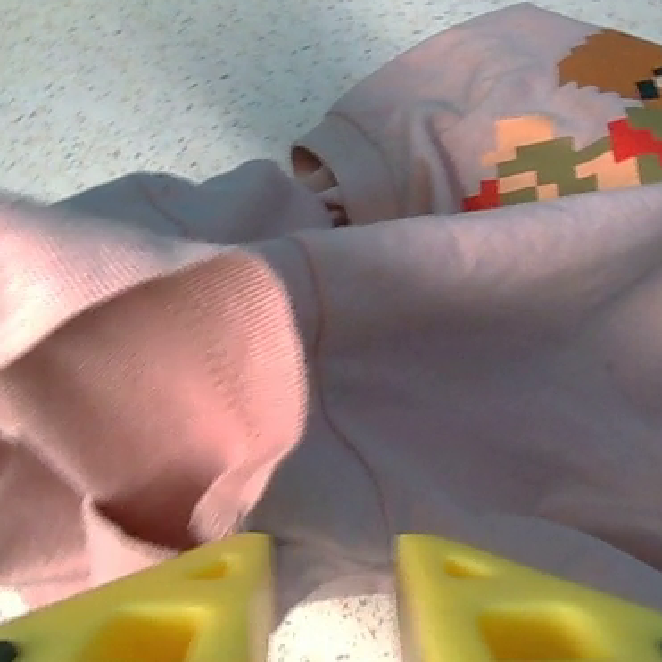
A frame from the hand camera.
Relative to my fingertips, how far to the side is the pink cloth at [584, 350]? No need to be exact. Spell it out.
Right: eight centimetres
The pink cloth: still ahead of the fingertips after they advance 17 centimetres in the direction they face? Return a boolean.
False
